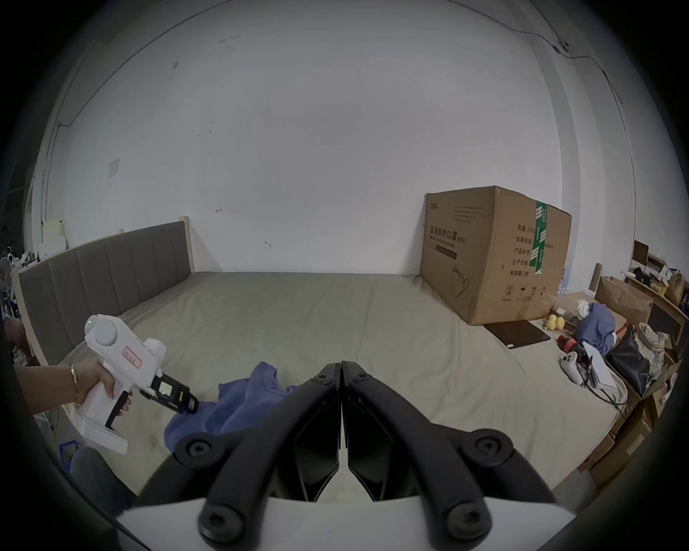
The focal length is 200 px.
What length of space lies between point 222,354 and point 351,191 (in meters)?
0.975

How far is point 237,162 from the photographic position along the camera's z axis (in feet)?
3.227

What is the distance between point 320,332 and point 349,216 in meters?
0.716

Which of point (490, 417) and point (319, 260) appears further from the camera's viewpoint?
point (319, 260)

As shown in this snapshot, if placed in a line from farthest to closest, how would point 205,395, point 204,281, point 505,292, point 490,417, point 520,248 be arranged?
point 204,281, point 505,292, point 520,248, point 205,395, point 490,417

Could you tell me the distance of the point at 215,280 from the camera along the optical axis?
0.998 m

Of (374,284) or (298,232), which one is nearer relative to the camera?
(374,284)

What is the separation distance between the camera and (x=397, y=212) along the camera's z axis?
109.8 cm

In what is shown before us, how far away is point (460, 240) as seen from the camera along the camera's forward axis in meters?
0.734

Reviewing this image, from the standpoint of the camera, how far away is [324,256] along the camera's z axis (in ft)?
3.845

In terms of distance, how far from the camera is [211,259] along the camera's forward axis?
45.67 inches

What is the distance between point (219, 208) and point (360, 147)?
909mm

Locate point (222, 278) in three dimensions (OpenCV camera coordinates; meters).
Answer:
(-0.698, 0.016, 1.036)

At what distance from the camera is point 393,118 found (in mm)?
910

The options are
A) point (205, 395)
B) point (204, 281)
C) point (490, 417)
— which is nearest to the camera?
point (490, 417)

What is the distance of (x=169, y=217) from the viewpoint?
105.1 cm

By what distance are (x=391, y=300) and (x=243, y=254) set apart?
35.91 inches

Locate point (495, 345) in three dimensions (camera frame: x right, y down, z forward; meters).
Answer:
(0.482, 0.223, 0.510)

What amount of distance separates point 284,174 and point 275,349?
36.86 inches

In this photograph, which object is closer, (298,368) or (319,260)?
(298,368)

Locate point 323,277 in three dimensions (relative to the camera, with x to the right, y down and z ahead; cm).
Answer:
(-11.1, 0.9, 108.3)

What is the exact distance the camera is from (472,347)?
51.8 cm

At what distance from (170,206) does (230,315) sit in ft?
3.551
